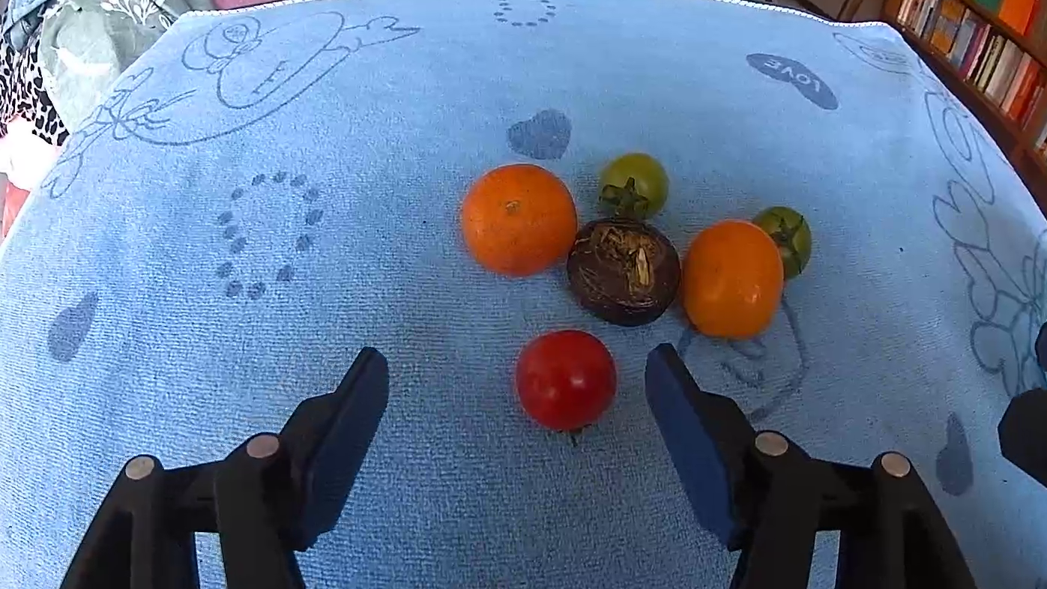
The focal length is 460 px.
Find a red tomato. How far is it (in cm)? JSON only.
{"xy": [565, 378], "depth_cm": 11.9}
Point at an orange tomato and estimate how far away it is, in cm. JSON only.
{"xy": [731, 283], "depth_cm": 13.8}
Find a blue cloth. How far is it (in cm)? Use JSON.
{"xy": [252, 216], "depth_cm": 17.5}
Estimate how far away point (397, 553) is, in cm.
10.2
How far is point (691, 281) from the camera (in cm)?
14.8
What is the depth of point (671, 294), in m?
0.15
